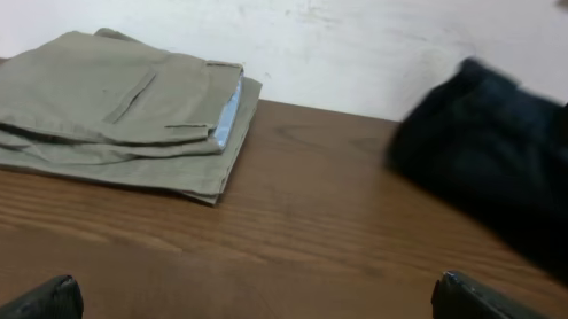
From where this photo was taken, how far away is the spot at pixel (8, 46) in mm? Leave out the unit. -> 549
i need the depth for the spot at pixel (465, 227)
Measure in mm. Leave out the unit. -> 427
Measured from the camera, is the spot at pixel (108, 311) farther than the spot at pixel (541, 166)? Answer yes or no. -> no
